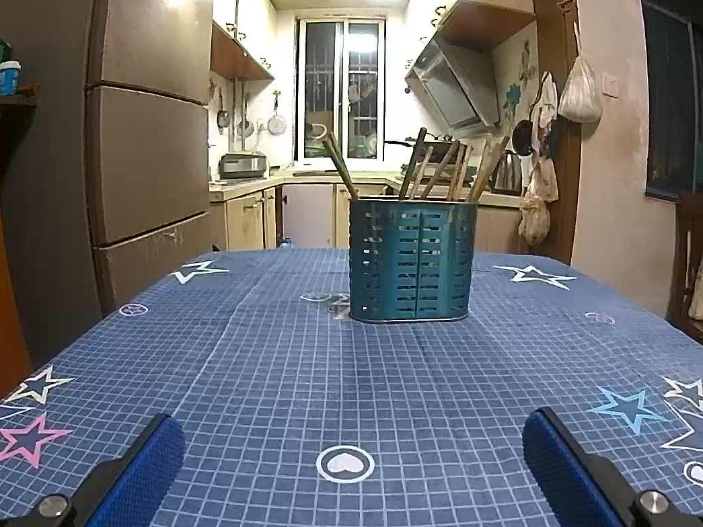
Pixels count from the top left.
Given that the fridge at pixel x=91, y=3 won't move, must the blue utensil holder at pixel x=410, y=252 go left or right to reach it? Left.
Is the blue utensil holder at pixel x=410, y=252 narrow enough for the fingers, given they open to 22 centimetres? Yep.
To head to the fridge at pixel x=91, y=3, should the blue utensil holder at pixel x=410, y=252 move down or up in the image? Up.
